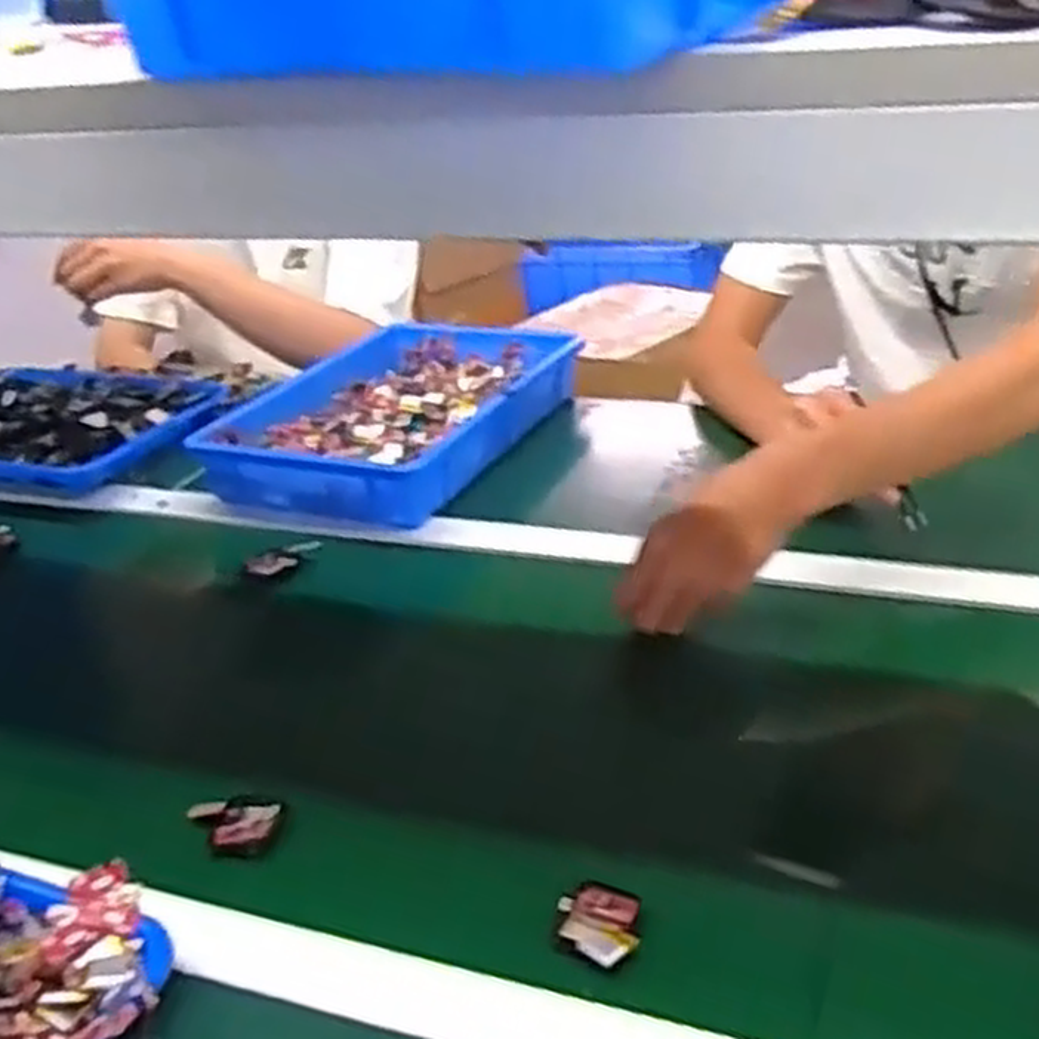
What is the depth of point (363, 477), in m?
1.14
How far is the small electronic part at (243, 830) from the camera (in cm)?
68.9
